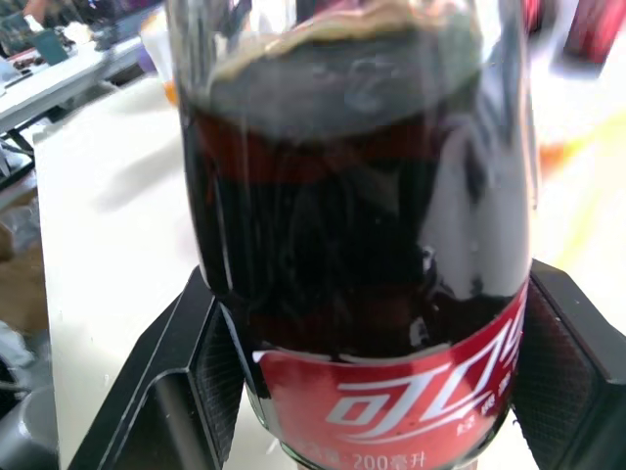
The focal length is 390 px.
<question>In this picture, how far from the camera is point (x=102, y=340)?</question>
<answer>25.7 centimeters</answer>
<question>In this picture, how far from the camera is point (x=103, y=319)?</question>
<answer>27.0 centimeters</answer>
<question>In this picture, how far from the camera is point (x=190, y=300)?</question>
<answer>6.9 centimeters</answer>
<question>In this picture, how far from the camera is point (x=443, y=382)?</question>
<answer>5.5 centimeters</answer>
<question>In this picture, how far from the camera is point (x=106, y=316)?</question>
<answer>27.1 centimeters</answer>
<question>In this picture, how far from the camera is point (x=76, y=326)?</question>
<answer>27.4 centimeters</answer>
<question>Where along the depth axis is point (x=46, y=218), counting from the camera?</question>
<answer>41.0 centimeters</answer>
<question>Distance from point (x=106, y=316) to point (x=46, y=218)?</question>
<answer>21.0 centimeters</answer>
